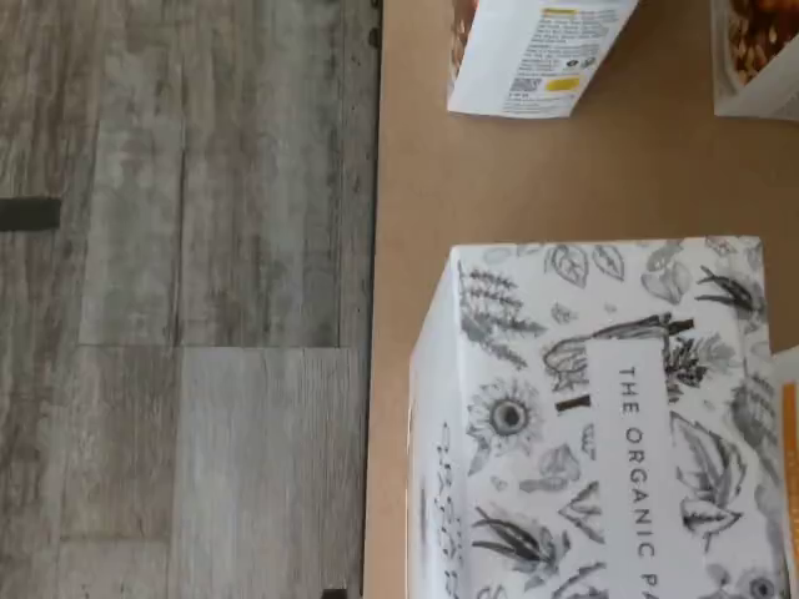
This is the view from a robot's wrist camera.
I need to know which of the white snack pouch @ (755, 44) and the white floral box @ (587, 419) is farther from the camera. The white snack pouch, it's more distant.
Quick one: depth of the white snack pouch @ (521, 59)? It's 30.1 cm away.
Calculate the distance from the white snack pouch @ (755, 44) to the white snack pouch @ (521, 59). About 10.7 cm apart.
